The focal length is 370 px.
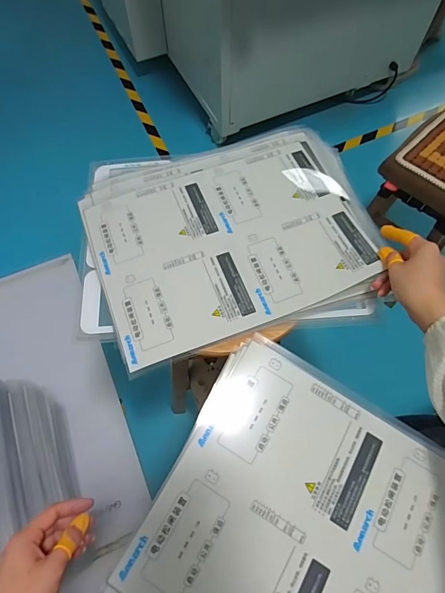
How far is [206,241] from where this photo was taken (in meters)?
0.55

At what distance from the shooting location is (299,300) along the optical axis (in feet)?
1.67

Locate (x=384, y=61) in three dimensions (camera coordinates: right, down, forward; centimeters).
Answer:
(61.7, -89.3, 142.4)

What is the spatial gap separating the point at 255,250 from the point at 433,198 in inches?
18.60

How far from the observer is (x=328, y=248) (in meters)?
0.54

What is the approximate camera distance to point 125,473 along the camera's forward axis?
1.03 meters

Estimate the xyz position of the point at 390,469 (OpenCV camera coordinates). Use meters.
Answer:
(0.181, 0.187, 0.404)

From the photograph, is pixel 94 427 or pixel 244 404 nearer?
pixel 244 404

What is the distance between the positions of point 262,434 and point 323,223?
317mm

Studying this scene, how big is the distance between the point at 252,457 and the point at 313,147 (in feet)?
1.63

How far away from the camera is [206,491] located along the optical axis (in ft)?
1.25

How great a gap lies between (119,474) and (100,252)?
29.10 inches

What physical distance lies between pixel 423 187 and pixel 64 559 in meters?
0.85

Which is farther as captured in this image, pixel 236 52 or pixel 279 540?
pixel 236 52

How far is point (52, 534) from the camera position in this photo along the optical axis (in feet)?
1.34

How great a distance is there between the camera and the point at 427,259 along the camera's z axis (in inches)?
17.22

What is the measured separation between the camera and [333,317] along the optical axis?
1.700 feet

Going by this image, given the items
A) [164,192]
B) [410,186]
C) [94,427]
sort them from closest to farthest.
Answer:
[164,192], [410,186], [94,427]

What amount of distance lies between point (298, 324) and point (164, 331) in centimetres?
18.2

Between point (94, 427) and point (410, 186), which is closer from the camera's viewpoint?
point (410, 186)

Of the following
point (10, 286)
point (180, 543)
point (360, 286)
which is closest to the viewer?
point (180, 543)

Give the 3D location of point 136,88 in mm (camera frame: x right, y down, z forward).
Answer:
(-391, -943, 1694)

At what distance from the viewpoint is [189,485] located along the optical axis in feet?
1.25
